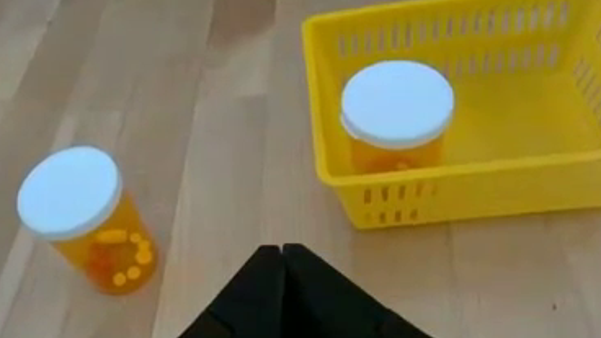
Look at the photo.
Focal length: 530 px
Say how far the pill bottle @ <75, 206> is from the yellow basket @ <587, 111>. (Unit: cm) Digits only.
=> 25.5
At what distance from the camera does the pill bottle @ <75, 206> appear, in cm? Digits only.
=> 21.8
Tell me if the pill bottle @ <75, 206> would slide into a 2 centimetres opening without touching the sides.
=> no
